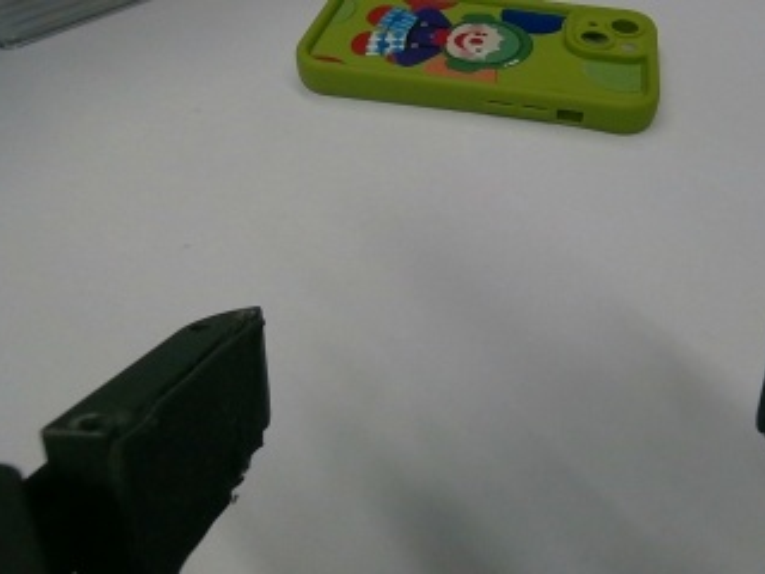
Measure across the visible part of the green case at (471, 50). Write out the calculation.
Real size ≈ 14.9 cm
Edges: (309, 29), (658, 76)
Size in pixels = sqrt((658 - 309)^2 + (76 - 29)^2) = 352 px
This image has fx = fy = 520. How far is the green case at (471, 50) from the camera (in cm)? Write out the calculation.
Depth = focal length * real size / size in pixels = 520 * 14.9 / 352 = 22.0 cm
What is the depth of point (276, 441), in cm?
13.8
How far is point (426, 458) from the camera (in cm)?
13.5
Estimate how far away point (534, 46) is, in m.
0.225
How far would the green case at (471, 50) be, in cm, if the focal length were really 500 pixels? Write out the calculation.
Depth = focal length * real size / size in pixels = 500 * 14.9 / 352 = 21.2 cm
